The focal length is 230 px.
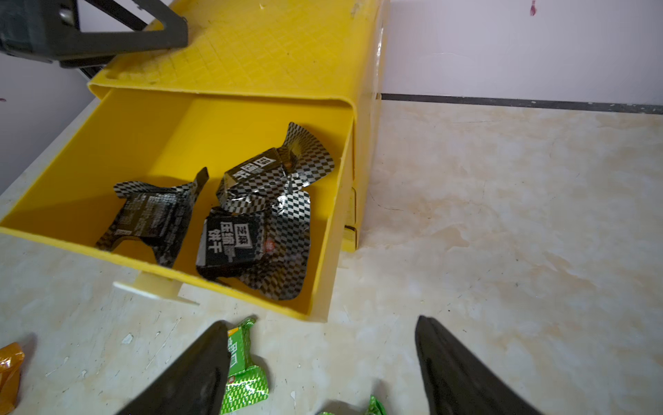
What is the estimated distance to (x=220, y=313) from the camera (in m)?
0.29

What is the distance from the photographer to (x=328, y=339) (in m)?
0.27

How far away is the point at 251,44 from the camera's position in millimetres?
164

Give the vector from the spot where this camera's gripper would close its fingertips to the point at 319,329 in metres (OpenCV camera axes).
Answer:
(-0.006, 0.091, 0.176)

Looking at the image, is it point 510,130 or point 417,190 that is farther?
point 510,130

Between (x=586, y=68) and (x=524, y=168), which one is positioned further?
(x=586, y=68)

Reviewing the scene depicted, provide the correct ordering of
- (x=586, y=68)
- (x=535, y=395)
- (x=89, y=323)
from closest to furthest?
(x=535, y=395), (x=89, y=323), (x=586, y=68)

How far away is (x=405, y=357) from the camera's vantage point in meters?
0.25

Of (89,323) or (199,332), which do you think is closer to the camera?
(199,332)

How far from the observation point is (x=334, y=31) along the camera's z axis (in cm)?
15.5

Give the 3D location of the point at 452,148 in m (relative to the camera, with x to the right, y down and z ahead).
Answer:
(0.202, -0.074, 0.363)

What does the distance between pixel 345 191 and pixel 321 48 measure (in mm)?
86

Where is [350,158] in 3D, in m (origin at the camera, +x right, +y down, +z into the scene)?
(0.016, -0.023, 0.139)

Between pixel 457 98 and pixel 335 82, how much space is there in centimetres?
41.3

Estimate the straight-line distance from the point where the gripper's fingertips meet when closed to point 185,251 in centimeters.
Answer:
12.6

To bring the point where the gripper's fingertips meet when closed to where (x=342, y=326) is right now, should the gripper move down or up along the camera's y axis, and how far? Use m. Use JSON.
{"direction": "down", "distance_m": 0.086}

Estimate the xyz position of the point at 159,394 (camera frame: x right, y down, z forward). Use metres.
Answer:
(-0.043, 0.048, 0.061)

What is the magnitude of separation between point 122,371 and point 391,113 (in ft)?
1.68

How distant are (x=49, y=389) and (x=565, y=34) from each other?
0.82 metres

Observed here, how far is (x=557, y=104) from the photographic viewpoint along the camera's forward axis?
0.40 m

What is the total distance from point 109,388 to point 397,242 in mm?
380

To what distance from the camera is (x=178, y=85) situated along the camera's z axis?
148 millimetres

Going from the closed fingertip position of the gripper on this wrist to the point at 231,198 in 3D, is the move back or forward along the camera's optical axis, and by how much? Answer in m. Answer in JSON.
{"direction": "forward", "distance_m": 0.061}

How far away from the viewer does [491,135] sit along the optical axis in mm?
366

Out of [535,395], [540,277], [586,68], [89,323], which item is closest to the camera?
[535,395]

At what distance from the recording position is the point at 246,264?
0.14m

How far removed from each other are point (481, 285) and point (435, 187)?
0.13 m
